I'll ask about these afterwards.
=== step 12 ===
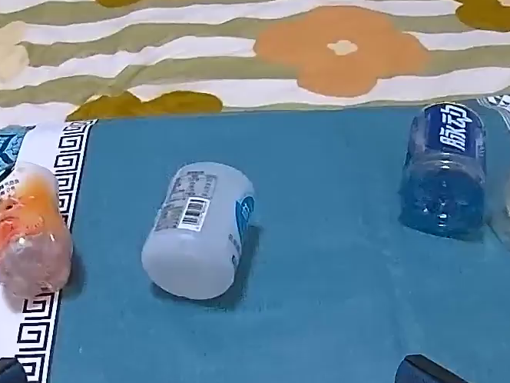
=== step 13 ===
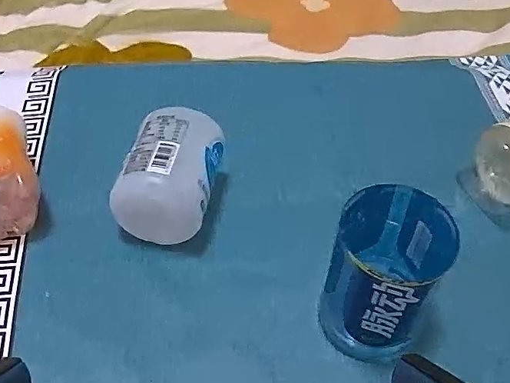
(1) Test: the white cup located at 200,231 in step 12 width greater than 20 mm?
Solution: Yes
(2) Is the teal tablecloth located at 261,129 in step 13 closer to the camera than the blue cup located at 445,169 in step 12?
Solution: No
